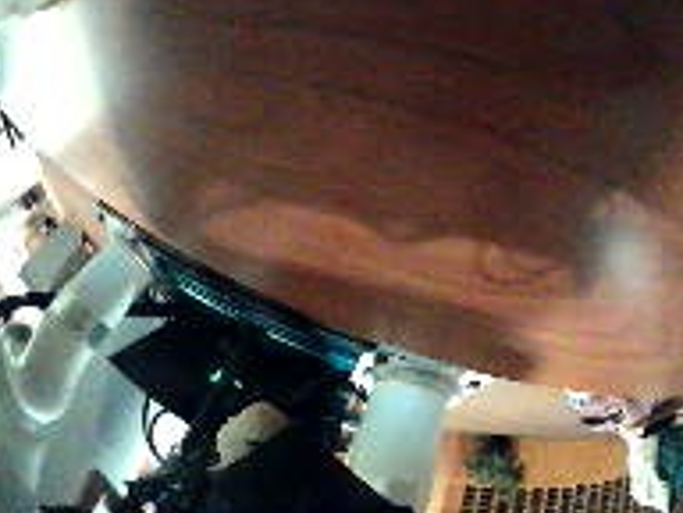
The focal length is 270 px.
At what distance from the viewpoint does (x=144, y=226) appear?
0.536 feet

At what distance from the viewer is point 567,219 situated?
55 millimetres

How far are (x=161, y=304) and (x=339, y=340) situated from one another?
0.354 m

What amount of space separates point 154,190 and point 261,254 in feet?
0.224

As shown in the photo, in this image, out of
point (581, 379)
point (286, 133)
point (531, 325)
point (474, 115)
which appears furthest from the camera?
point (581, 379)

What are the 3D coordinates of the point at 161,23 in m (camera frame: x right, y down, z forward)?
(-0.058, -0.067, 0.053)

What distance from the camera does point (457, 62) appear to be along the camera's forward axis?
4.1cm

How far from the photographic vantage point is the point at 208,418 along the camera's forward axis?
0.342m

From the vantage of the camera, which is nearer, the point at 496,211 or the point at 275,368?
the point at 496,211

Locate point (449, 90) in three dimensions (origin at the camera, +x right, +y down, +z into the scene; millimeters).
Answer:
(22, -33, 45)

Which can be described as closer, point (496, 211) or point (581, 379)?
point (496, 211)

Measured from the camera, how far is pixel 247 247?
0.121 m

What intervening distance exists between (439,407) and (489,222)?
11.06 inches

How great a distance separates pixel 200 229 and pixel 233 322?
1.059 feet

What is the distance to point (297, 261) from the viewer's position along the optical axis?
4.47 inches

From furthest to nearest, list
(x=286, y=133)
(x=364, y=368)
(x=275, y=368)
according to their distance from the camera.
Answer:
1. (x=275, y=368)
2. (x=364, y=368)
3. (x=286, y=133)

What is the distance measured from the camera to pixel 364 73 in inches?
1.94

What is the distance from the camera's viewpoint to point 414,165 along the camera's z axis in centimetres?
6.2

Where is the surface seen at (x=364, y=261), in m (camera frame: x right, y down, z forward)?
(0.008, 0.002, 0.097)

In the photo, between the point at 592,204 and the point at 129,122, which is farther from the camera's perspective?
the point at 129,122

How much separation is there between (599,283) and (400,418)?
0.254 meters

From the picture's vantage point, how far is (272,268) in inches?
4.97

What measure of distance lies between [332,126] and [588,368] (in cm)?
16.8
